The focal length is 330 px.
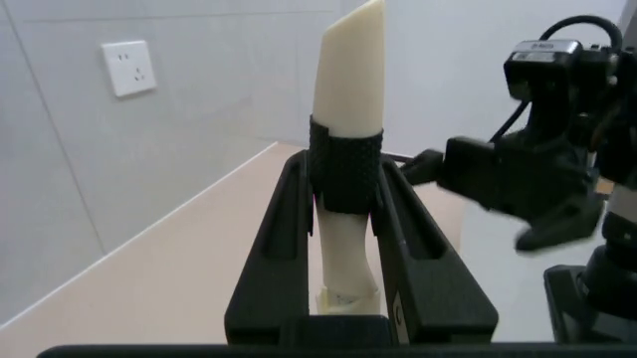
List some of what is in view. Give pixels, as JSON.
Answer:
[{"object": "utensil", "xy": [346, 118]}]

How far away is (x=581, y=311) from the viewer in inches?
17.64
